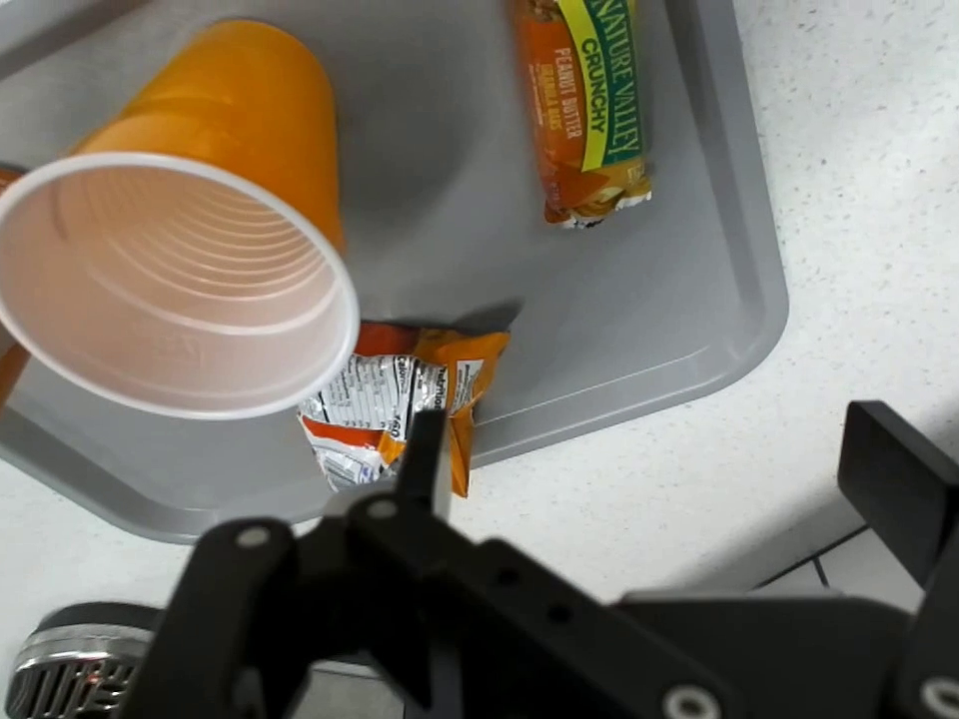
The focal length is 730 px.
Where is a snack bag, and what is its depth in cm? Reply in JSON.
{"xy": [575, 33], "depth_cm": 24.0}
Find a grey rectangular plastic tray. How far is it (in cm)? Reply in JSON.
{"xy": [642, 298], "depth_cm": 36.7}
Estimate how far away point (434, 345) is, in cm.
34.9
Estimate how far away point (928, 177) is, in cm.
32.9
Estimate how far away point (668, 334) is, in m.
0.387
